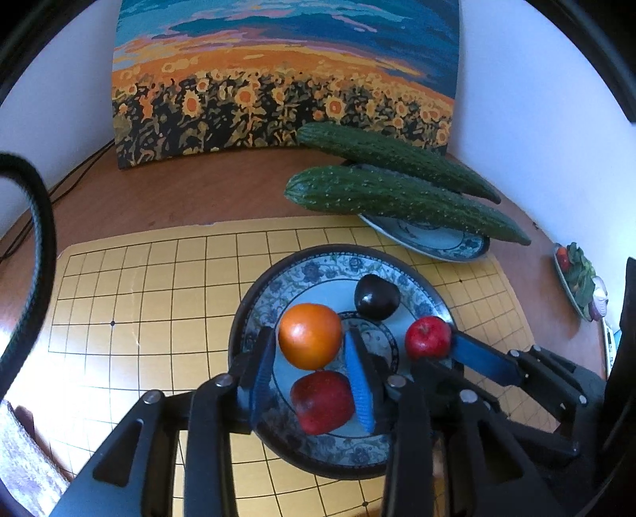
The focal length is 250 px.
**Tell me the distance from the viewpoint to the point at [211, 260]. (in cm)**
Approx. 17 centimetres.

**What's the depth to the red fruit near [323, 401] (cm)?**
Approx. 10 centimetres.

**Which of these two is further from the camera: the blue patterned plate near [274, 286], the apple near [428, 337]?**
The blue patterned plate.

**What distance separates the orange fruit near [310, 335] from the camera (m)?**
Approx. 0.11 metres.

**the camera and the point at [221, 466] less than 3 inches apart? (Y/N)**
Y.

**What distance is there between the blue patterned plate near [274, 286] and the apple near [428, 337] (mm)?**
Approx. 97 millimetres.

